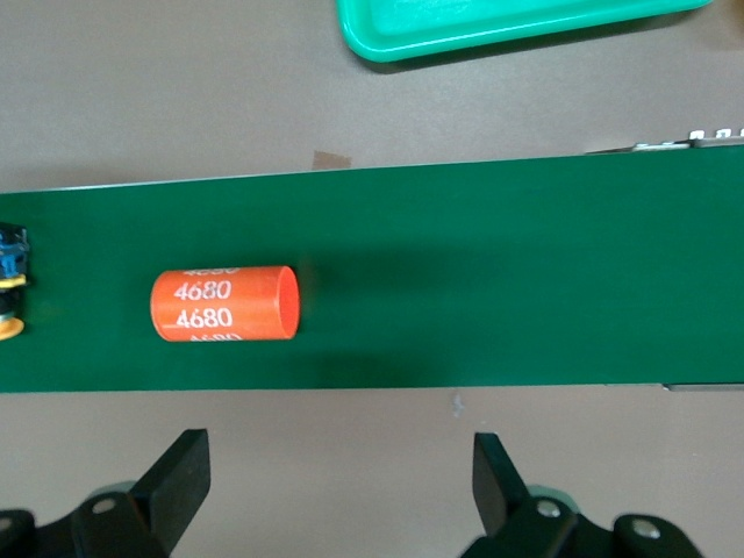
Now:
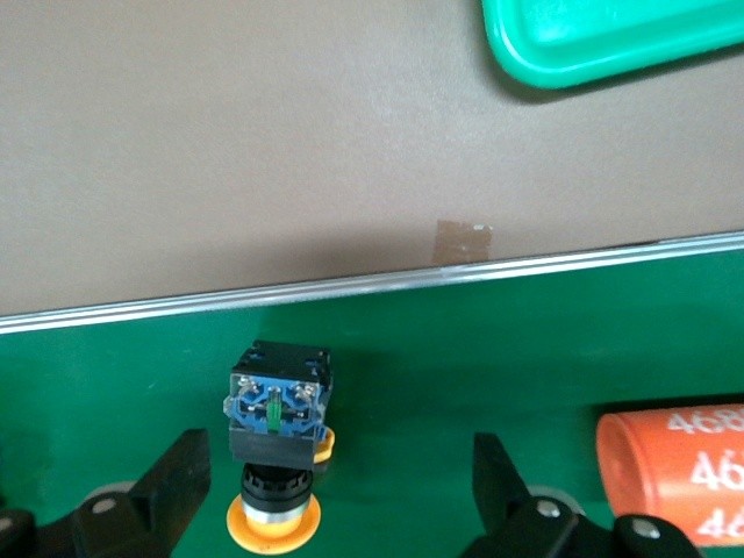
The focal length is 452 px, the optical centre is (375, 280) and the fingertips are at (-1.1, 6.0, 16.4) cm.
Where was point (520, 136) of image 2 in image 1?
[370, 94]
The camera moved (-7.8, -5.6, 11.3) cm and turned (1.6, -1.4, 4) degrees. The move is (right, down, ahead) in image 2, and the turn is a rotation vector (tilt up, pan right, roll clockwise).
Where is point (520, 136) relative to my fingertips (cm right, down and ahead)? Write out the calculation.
Match in image 1: (370, 94)
Lens distortion: small
Without the rotation = (370, 94) rotated by (-1.6, 1.4, -4) degrees = (369, 109)
Shift in x = 369 − 520 = -151 px
Pixels from centre = 369 − 375 = -6 px
Depth = (focal length × move right − pixels from centre × move ahead) ÷ shift = (452 × (-7.8) − (-6) × 11.3) ÷ (-151) = (-3525.6 − (-67.8)) ÷ (-151) = -3457.8 ÷ (-151) = 22.9 cm
Right of the camera = (x − centre x) × depth ÷ focal length = (520 − 375) × 22.9 ÷ 452 = 7.3 cm
Down from the camera = (y − centre y) × depth ÷ focal length = (136 − 280) × 22.9 ÷ 452 = -7.3 cm
From the fingertips = (right, down, depth) − fingertips = (7.3, -7.3, 22.9) − (-1.1, 6.0, 16.4) = (8.4, -13.3, 6.5) cm
Is that point where the fingertips would close? no
